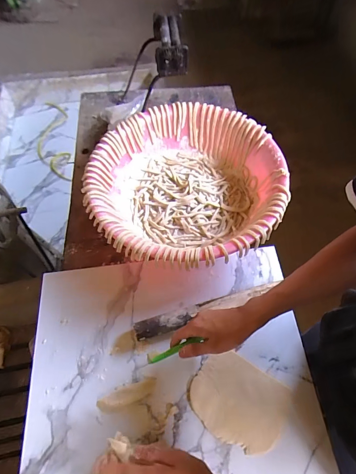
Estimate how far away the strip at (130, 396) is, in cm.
52.0
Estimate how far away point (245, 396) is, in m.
0.514
